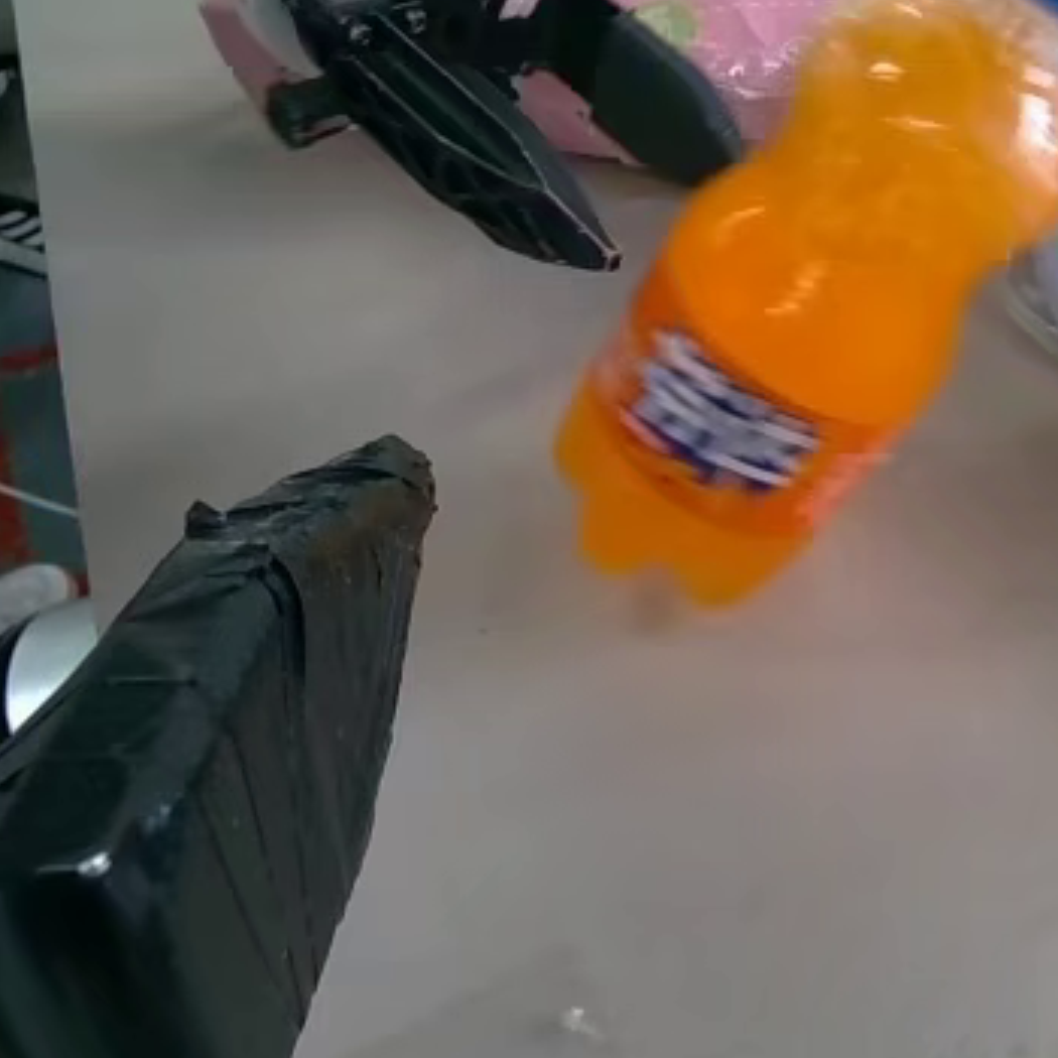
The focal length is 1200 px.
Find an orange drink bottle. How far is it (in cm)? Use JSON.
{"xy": [787, 337], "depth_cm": 20.1}
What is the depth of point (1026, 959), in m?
0.209
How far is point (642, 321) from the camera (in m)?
0.216
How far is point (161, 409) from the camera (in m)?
0.309
